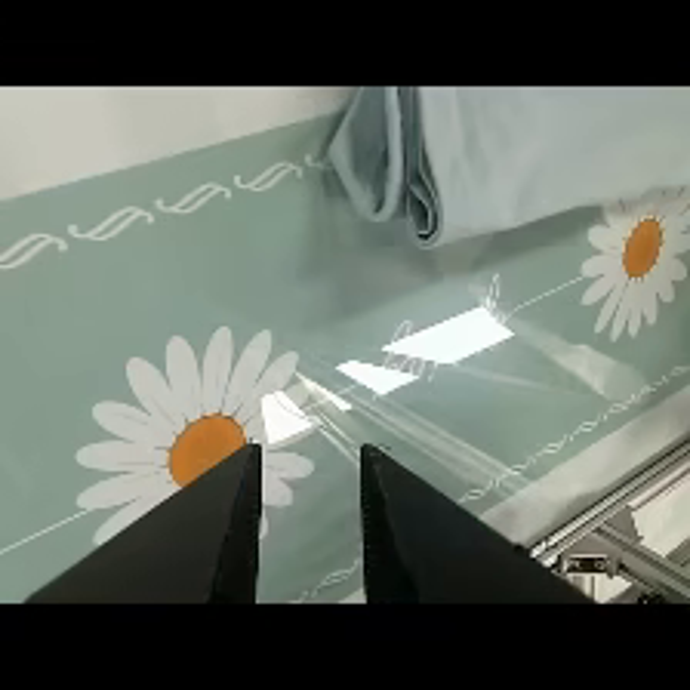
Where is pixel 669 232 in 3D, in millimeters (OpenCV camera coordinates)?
(227, -81, 481)

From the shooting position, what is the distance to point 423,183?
0.347 meters

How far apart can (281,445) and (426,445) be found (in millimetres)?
97

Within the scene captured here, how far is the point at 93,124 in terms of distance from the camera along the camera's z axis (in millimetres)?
261

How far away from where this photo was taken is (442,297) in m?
0.384

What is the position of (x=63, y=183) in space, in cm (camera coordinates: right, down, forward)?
(-9.1, -6.1, 26.2)

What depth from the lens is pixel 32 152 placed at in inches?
9.95

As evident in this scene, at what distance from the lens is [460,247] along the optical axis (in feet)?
1.247

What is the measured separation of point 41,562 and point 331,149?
0.694 ft

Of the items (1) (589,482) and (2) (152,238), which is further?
(1) (589,482)

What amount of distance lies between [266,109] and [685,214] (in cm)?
32.1

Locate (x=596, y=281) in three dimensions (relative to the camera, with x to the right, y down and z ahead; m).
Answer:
(0.168, -0.046, 0.452)

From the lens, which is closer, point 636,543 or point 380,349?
point 380,349

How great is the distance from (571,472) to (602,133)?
22.2 cm

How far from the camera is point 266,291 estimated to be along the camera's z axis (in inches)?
12.71

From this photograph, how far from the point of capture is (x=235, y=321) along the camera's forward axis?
319 millimetres

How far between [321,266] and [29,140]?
13.4 centimetres

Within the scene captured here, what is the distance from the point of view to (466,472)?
0.438 m

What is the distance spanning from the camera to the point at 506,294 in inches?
16.16

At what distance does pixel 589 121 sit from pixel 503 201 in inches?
2.90

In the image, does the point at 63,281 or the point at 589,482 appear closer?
the point at 63,281
